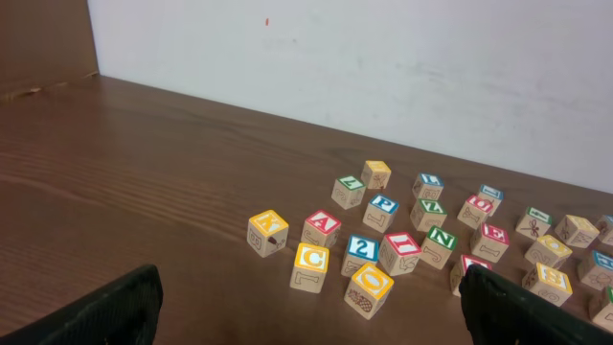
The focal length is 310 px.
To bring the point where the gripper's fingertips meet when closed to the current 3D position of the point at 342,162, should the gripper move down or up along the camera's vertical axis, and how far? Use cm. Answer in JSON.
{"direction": "up", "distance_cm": 5.0}

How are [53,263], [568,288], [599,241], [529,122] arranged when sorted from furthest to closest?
[529,122] > [599,241] > [568,288] > [53,263]

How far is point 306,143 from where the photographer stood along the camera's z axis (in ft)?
1.786

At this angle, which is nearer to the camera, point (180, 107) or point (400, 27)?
point (400, 27)

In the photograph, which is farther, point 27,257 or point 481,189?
point 481,189

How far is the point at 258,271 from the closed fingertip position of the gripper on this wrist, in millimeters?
215

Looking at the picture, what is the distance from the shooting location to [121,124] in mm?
490

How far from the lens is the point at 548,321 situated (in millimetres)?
63

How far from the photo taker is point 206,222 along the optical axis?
0.338 meters

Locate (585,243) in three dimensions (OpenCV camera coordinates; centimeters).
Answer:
(37.4, 9.6, 41.6)

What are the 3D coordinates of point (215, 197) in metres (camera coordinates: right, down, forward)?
(-0.113, 0.030, 0.377)

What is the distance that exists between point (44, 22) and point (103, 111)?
18.1 centimetres

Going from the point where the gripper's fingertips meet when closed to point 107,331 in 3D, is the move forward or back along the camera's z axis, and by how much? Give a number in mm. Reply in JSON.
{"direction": "back", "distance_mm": 23}

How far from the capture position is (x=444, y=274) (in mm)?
336

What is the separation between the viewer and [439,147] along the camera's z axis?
606 millimetres

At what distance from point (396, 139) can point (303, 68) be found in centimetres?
22.6

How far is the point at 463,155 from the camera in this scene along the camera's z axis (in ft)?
1.989

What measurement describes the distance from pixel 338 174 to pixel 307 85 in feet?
0.687

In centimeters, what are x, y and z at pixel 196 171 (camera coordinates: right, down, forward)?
(-15.0, -0.2, 41.7)

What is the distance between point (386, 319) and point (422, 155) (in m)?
0.379

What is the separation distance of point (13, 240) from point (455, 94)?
628 mm

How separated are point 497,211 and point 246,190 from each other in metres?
0.372

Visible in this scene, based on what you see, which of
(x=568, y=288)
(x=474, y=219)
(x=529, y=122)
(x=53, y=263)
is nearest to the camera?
(x=53, y=263)

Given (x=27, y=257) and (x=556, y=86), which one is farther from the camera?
(x=556, y=86)

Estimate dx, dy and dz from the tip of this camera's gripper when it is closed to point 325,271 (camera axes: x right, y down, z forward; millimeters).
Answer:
(15, 53, 176)

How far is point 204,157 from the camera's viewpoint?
0.448 metres

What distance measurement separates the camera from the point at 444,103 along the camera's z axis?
0.563 meters
